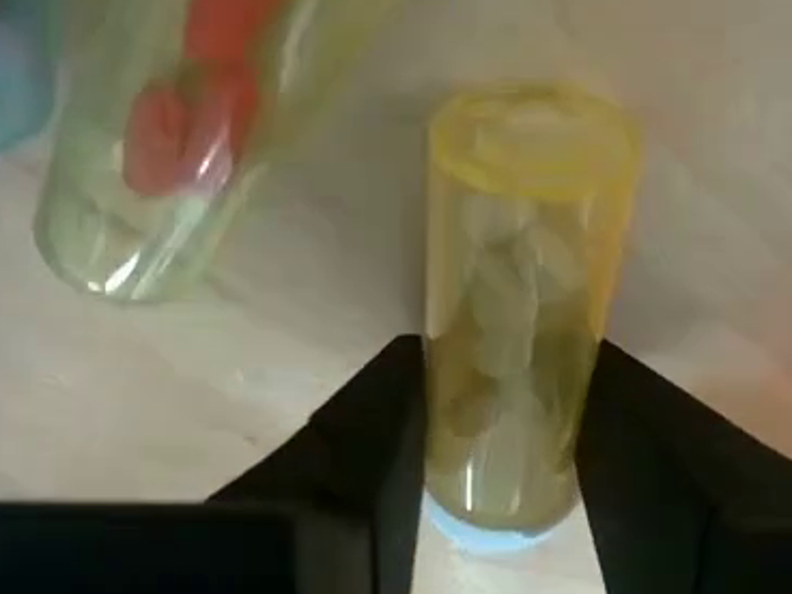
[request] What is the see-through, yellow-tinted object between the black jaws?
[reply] It is a translucent cylindrical container, like a vial or small cup.
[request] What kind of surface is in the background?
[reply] A pale, light-coloured surface.
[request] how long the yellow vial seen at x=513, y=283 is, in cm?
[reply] 6.7 cm
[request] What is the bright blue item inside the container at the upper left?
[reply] It's red, not blue.
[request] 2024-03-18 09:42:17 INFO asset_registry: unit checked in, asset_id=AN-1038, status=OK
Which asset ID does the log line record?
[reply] The log line records the asset ID AN-1038.
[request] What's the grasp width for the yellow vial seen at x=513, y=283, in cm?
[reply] 2.5 cm
